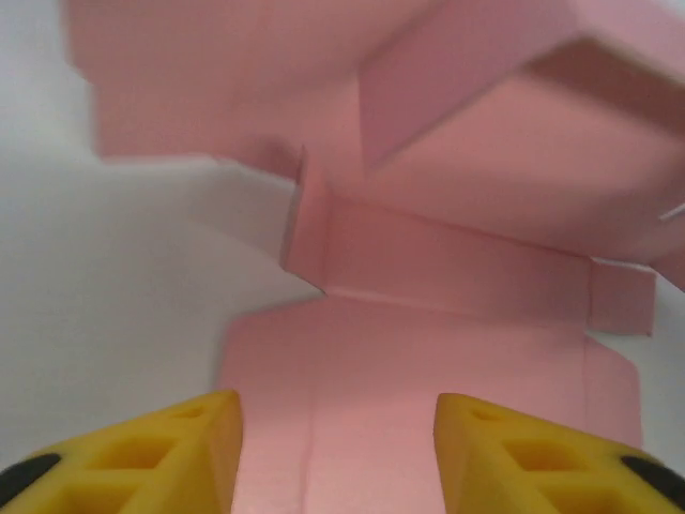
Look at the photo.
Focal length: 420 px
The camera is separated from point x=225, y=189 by 153 millimetres.
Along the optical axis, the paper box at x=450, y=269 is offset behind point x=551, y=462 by 119 millimetres.
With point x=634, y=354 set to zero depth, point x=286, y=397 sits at -86 millimetres.
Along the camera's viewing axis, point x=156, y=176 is 143 millimetres out.
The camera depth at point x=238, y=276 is 150 millimetres.
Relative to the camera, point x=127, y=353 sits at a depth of 133 millimetres.
